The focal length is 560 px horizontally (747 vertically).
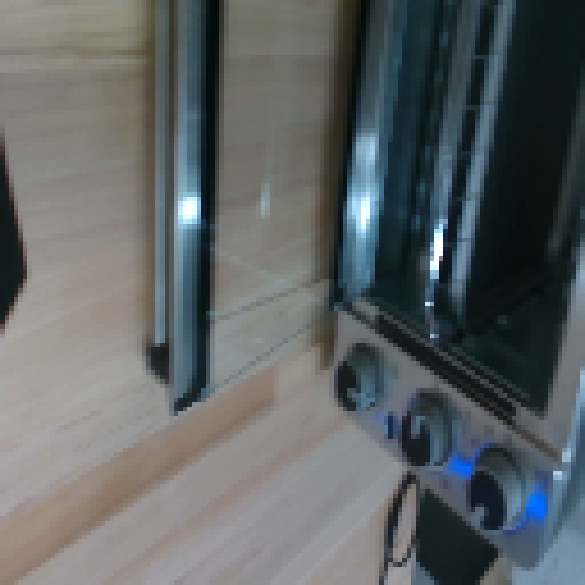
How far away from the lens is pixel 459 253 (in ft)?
1.453

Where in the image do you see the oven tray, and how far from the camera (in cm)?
(468,139), 42.6 cm

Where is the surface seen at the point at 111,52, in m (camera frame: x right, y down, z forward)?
(-0.104, -0.103, 0.328)

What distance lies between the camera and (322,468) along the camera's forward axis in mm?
583

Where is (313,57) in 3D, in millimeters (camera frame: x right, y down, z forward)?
(15, -130, 419)

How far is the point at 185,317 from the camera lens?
37.3cm

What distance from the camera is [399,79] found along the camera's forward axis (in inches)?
18.07

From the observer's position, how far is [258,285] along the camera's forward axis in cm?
43.4

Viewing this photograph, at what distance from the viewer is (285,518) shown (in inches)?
21.87

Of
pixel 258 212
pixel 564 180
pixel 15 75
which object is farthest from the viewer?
pixel 564 180

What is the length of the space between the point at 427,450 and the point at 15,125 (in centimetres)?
31.9

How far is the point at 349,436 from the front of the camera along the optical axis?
0.606 meters

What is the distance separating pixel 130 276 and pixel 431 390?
0.772 feet

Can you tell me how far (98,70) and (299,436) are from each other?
1.035 feet

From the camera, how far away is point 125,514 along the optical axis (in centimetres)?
41.8

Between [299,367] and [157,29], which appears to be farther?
[299,367]

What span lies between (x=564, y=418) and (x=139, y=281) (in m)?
0.290

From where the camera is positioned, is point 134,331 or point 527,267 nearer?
point 134,331
